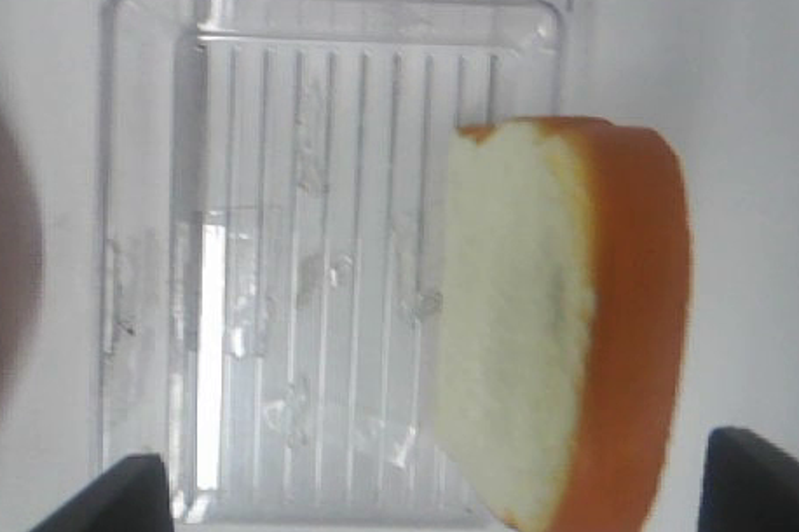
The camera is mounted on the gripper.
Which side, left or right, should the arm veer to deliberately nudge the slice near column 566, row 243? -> right
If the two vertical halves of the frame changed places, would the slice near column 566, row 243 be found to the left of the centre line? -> yes
